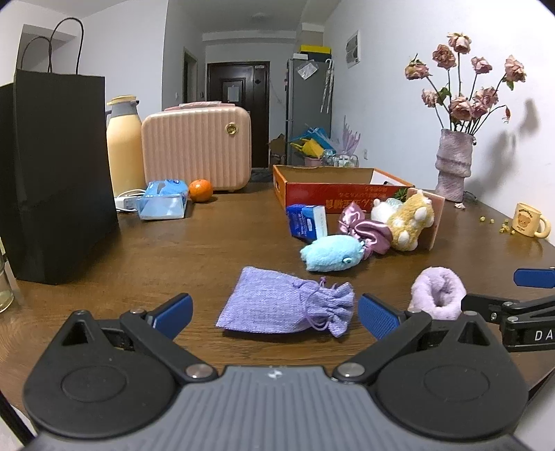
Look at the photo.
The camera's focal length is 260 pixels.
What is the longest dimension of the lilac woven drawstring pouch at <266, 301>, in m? Maybe 0.126 m.
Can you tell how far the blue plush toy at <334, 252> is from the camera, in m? The depth is 0.340 m.
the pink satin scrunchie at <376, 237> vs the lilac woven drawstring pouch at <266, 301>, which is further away Looks like the pink satin scrunchie.
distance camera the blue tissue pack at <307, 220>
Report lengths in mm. Close to 408 mm.
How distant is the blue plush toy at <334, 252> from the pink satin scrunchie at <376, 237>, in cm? 9.4 cm or so.
